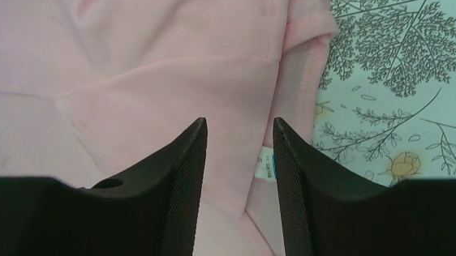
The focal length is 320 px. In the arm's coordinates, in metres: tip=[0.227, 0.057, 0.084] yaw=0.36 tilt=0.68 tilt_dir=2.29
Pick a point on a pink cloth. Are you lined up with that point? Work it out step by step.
Pink cloth: pixel (100, 68)
Spot straight below the gripper: (269, 88)
Error right in the picture ≈ -0.136 m
Error up in the picture ≈ 0.006 m
Picture right, in the arm's axes = (cos(yaw), sin(yaw)) = (cos(0.36), sin(0.36)) = (0.936, 0.352)
Picture up, in the arm's axes = (-sin(yaw), cos(yaw)) = (-0.352, 0.936)
Move = error right × picture right + error up × picture up = -0.136 × (0.936, 0.352) + 0.006 × (-0.352, 0.936) = (-0.129, -0.042) m
Goal = tip + move = (0.227, 0.057) + (-0.129, -0.042) = (0.098, 0.015) m
Length of the move = √((-0.129)² + (-0.042)²) = 0.136 m
Lined up (within 0.02 m)? 0.136 ≥ 0.02, so no
